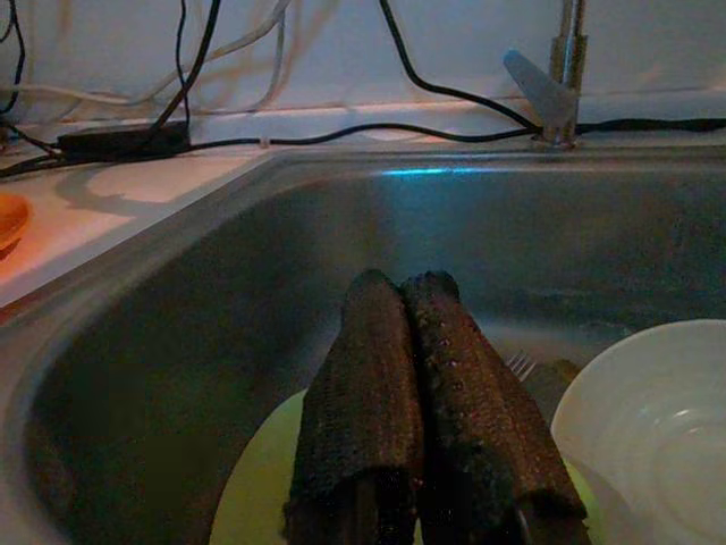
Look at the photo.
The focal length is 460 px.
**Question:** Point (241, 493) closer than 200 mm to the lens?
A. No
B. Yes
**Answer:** A

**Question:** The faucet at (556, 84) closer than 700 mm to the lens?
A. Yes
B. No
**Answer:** A

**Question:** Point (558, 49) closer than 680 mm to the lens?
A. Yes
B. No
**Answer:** A

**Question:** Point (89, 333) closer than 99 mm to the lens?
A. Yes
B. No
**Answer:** B

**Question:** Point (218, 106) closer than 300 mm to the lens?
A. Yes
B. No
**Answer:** B

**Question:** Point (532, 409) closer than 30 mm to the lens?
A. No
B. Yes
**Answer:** A

